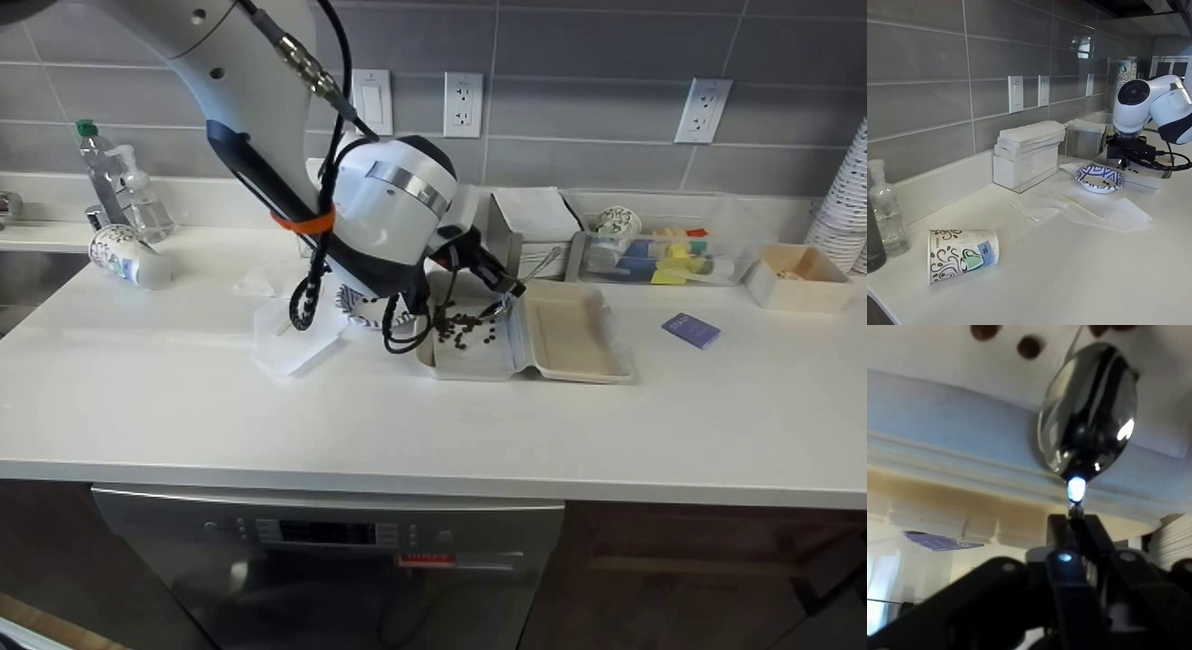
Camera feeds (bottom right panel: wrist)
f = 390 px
gripper opening for the spoon at x=1088, y=409: 37 mm
depth of the pack at x=893, y=396: 154 mm
camera depth of the spoon at x=1088, y=409: 139 mm
